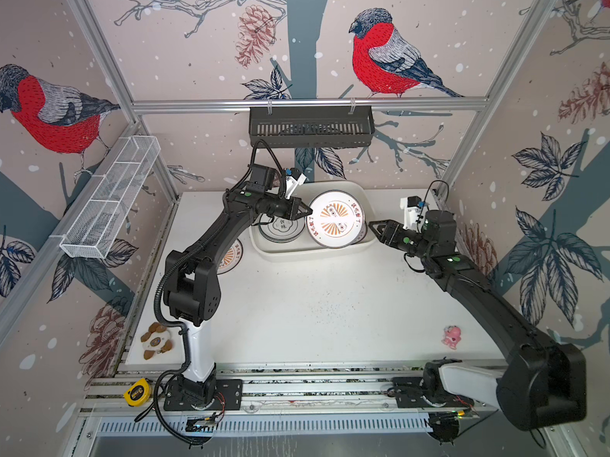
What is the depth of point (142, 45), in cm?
82.2
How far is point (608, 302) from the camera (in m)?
0.591
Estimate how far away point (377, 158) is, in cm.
115.0
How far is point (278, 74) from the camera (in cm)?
90.2
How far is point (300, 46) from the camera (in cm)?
84.2
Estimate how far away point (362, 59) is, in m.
0.869
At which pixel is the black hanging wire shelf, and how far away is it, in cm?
(292, 126), 108.0 cm
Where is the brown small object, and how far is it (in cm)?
(156, 340), 81.6 cm
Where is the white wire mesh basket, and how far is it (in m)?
(92, 233), 0.716 m
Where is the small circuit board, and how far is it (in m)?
(202, 425), 0.728 m
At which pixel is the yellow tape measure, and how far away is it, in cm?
(138, 394), 73.6 cm
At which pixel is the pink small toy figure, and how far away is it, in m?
(452, 333), 0.833 m
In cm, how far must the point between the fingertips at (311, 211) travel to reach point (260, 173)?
22.0
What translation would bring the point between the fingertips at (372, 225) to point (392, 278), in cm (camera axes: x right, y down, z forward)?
10.9, 18.8, 15.0
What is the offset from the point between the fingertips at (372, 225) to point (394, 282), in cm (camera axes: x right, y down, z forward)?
11.4, 19.9, 14.5
